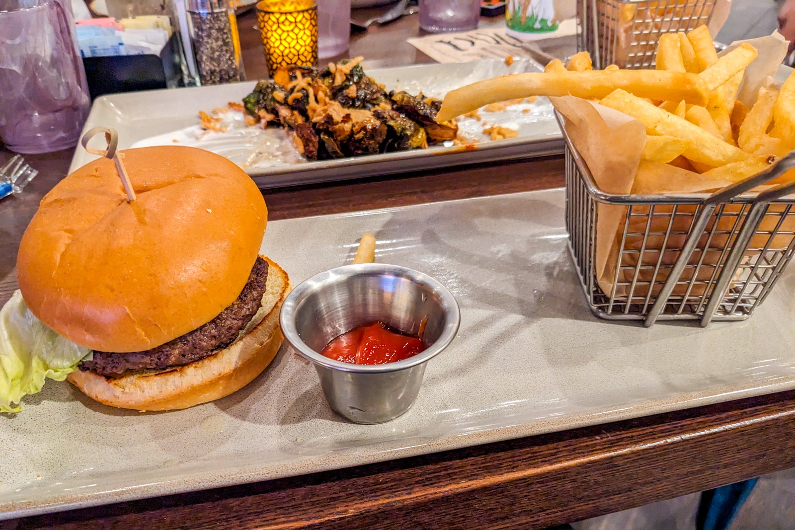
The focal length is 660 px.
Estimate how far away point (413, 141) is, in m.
0.410
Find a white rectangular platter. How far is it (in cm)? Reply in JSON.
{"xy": [280, 156], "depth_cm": 41.9}
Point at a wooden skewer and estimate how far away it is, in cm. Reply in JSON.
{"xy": [111, 155], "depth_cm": 24.3}
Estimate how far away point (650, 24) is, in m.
0.467
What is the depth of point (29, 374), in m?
0.255
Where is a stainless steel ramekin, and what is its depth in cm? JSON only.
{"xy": [356, 309], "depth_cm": 28.1}
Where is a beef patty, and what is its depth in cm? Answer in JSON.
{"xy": [192, 339], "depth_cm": 25.9}
